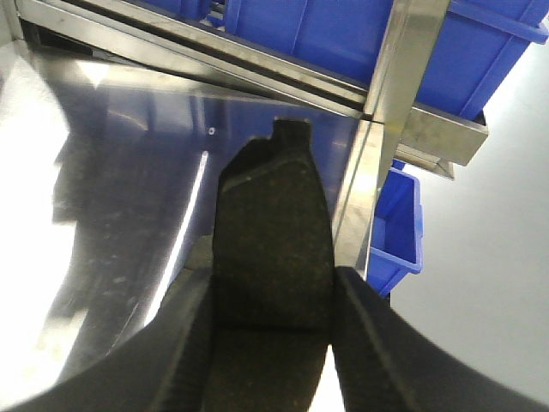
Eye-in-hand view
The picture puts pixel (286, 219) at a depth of 11.5 cm.
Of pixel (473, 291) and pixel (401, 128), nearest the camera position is pixel (401, 128).
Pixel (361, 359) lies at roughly 8.8 cm from the camera.
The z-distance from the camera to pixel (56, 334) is 32.8 cm.
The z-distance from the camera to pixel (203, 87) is 63.7 cm.
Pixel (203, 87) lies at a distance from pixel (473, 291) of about 109.0 cm.
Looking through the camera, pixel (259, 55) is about 65.6 cm away.
